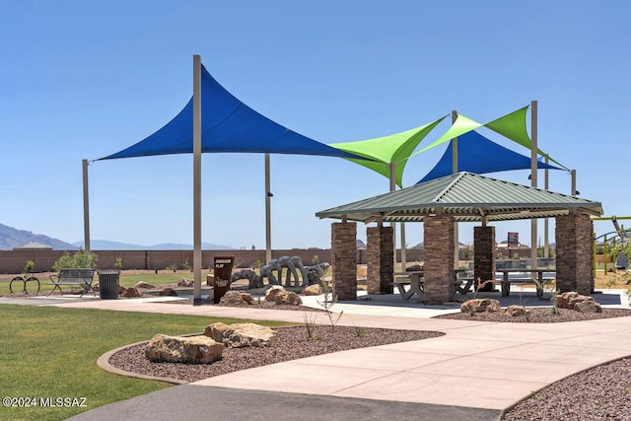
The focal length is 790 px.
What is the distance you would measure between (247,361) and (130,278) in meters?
27.4

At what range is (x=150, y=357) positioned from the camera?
977 centimetres

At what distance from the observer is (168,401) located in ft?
24.0

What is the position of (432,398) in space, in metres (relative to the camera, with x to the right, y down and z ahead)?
(1.09, 1.76, 7.41)

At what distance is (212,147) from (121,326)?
11305mm

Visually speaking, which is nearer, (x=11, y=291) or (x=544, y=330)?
(x=544, y=330)

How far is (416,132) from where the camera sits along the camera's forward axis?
30375 millimetres

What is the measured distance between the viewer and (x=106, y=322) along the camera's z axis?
14664 mm

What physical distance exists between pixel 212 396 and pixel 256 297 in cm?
1522

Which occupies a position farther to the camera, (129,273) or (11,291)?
(129,273)

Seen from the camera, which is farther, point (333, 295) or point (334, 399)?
point (333, 295)

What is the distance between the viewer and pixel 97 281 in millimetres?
30547

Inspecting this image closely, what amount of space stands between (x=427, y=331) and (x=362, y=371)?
448 cm

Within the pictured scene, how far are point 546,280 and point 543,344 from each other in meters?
12.6

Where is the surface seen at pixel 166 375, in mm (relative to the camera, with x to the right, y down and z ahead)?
(-1665, 1836, 8820)

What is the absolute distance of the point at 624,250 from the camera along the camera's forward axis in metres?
7.60

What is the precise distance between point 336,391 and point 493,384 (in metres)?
1.68

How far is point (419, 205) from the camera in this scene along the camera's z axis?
19.4 meters

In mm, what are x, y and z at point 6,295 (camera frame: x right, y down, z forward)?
(-9236, 2534, 23641)

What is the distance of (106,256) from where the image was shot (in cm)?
4894

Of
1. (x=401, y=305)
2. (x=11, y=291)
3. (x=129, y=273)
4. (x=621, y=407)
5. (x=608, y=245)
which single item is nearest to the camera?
(x=621, y=407)

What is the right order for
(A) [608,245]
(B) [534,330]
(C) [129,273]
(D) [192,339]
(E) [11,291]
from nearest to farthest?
(D) [192,339] → (B) [534,330] → (E) [11,291] → (A) [608,245] → (C) [129,273]

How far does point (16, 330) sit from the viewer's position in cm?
1341
